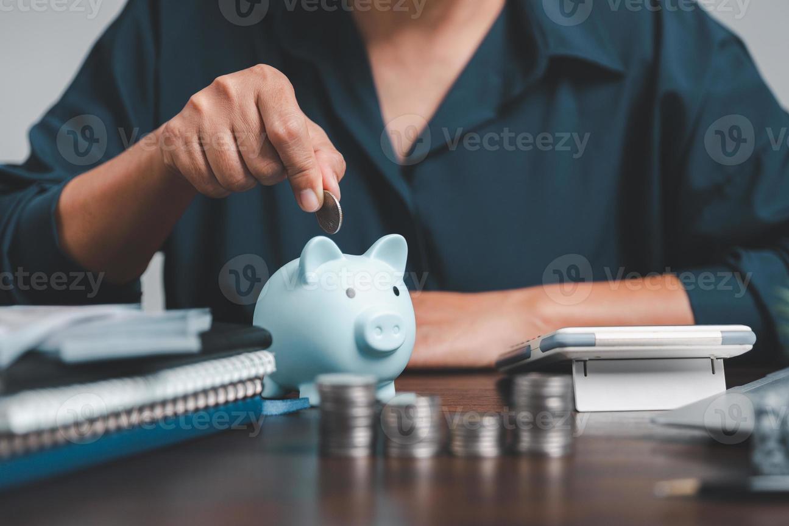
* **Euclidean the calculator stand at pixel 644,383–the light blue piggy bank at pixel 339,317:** 7.3 inches
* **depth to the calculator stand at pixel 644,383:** 25.9 inches
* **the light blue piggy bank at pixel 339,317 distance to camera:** 25.8 inches
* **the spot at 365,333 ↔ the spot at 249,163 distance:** 9.1 inches
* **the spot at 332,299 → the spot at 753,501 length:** 11.1 inches
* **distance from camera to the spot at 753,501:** 19.0 inches
